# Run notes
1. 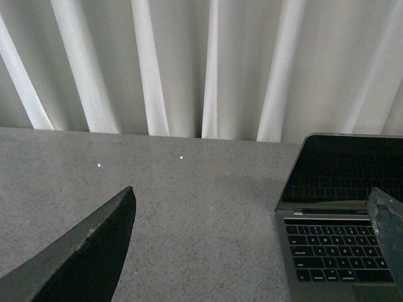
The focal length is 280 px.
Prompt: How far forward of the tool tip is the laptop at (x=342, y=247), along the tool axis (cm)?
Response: 19.4 centimeters

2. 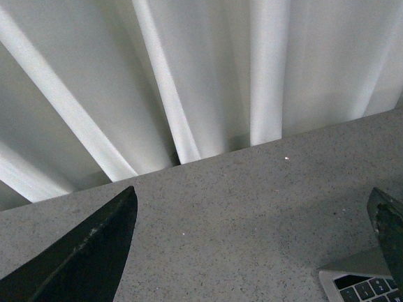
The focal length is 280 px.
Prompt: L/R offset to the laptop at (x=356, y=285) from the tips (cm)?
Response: right: 14.7 centimeters

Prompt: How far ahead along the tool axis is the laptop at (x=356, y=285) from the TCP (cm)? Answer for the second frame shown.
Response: 11.6 centimeters

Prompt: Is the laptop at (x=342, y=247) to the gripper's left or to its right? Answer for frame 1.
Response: right

